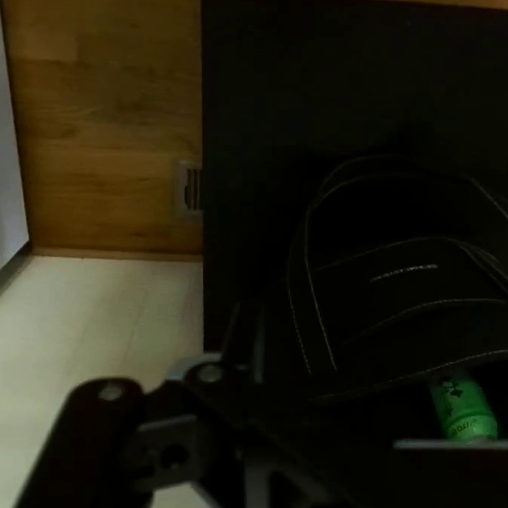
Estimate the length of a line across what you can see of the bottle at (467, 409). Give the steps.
Physical span: about 6.5 cm
Edges: (439, 420), (487, 402)
Span in pixels = sqrt((487 - 439)^2 + (420 - 402)^2) = 51 px
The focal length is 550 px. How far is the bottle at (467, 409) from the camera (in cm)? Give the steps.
Distance from the camera = focal length * physical span / span in pixels = 550 * 6.5 / 51 = 70.1 cm
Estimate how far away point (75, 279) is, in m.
1.18
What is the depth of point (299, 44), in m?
0.69
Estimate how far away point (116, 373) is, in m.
0.91
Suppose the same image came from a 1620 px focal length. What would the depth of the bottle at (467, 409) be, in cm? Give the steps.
Distance from the camera = focal length * physical span / span in pixels = 1620 * 6.5 / 51 = 206.5 cm
